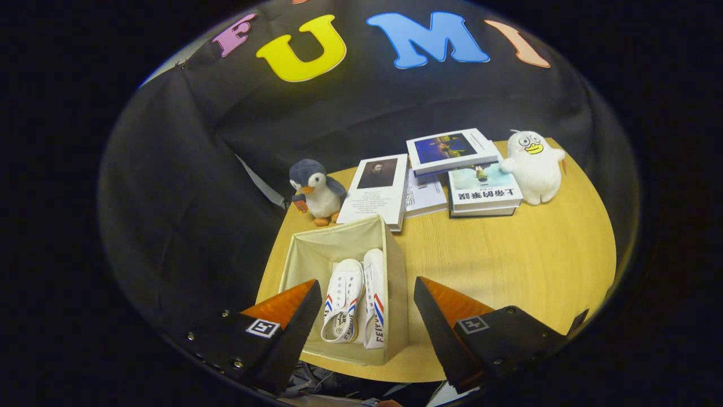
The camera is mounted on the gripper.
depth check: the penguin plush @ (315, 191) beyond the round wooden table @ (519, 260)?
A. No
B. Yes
B
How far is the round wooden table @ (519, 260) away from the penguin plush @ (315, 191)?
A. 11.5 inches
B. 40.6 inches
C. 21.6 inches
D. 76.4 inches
C
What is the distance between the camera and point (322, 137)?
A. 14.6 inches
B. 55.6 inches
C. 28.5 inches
C
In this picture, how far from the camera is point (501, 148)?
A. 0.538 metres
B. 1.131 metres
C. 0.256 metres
A
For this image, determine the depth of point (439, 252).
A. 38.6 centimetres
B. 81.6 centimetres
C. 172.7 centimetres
A
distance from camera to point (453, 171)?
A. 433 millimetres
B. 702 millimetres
A
